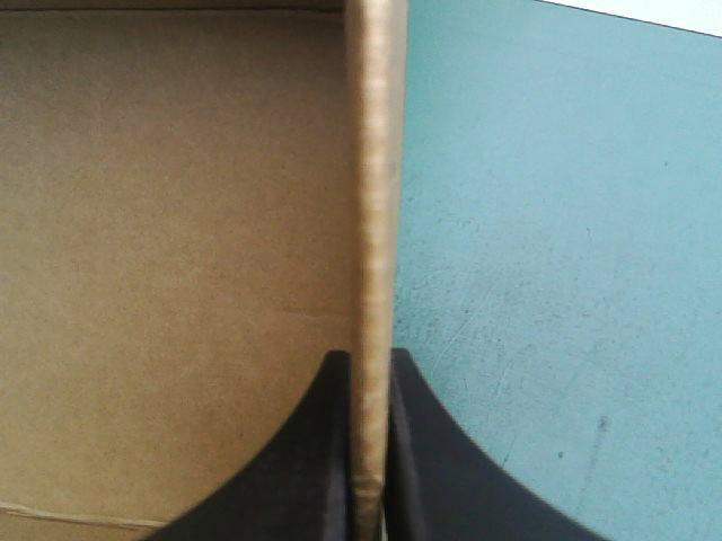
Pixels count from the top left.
Range to the point at (530, 423) in m? No need to be exact. Tell me briefly.
0.40 m, roughly.
From the camera, how far is the point at (419, 440) in m? No need to be exact. Tell me briefly.
About 0.08 m from the camera.
Where along the depth axis is the point at (614, 242), counting from the camera in m? No need to be exact. Tell me briefly.
Roughly 0.44 m.
Tell me the distance from the viewpoint to the point at (641, 81). [m] No need to be exact. Tell me briefly.
Maybe 0.49 m.
Camera-to-point at (408, 148) range in m? No need to be exact. Answer in a sentence.
It's about 0.49 m away.
What is the distance between the camera and the point at (463, 282) in m? No need to be exact. Answer in a sentence.
It's 0.44 m away.
Could you tell me how far apart the point at (408, 148) and the point at (530, 423) really are in m? No need to be exact. Tell me briefly.
About 0.24 m apart.
